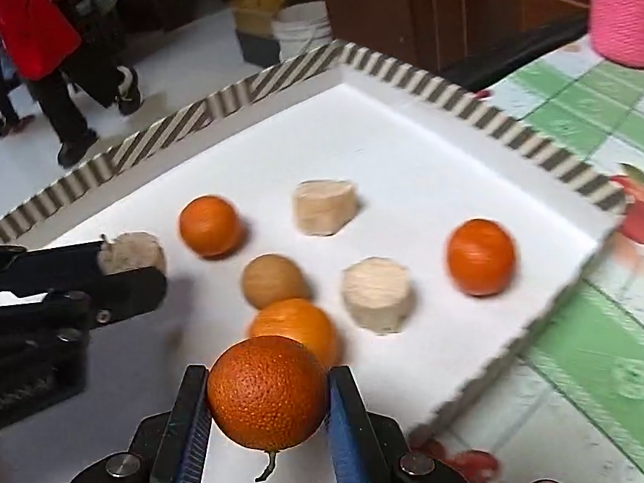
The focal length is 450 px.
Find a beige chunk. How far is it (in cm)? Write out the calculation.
Position in the image: (378, 296)
Edges: (378, 257), (378, 333)
Apparent size = 333 - 257 = 76 px
Actual size ~ 3.1 cm
Depth = focal length * actual size / apparent size = 450 * 3.1 / 76 = 18.4 cm
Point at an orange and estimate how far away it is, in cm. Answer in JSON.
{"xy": [482, 254], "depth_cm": 16.5}
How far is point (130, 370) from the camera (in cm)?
19.4
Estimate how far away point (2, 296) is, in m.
0.230
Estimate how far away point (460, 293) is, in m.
0.182
